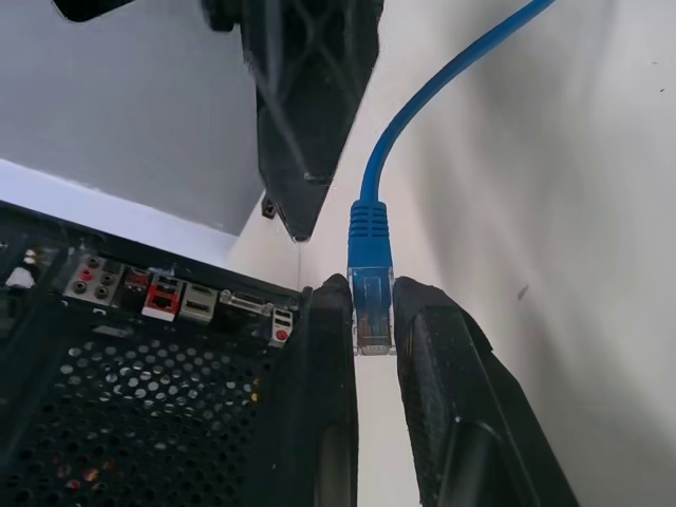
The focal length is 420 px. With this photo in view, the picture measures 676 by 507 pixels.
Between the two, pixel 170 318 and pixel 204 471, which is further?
pixel 170 318

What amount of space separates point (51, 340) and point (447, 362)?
224mm

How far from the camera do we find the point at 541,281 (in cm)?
14.2

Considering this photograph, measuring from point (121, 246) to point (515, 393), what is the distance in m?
0.27

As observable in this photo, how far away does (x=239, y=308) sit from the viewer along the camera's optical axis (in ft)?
0.95

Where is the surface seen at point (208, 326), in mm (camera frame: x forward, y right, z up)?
(268, -83, -46)

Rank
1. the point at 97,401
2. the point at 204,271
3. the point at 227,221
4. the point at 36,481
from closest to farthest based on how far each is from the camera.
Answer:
the point at 36,481 < the point at 97,401 < the point at 204,271 < the point at 227,221

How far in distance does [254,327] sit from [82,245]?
0.12 m

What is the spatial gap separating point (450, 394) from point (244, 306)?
0.25 m

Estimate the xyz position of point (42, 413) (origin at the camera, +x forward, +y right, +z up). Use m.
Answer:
(0.189, -0.136, -0.073)

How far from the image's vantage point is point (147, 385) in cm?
22.2

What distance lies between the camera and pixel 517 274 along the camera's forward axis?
154 mm

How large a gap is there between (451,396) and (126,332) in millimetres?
225

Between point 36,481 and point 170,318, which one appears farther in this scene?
point 170,318

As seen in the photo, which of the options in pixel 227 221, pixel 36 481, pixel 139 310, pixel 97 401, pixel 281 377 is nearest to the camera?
pixel 281 377

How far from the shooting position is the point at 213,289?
0.962ft

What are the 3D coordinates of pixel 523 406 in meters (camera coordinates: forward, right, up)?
(0.063, 0.028, -0.023)

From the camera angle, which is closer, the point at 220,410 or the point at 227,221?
the point at 220,410

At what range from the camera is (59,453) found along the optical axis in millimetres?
181

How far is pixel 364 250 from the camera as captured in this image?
0.10 metres

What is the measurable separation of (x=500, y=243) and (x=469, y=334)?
0.11 meters

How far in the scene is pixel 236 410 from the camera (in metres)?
0.24

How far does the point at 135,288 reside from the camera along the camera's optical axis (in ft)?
0.85
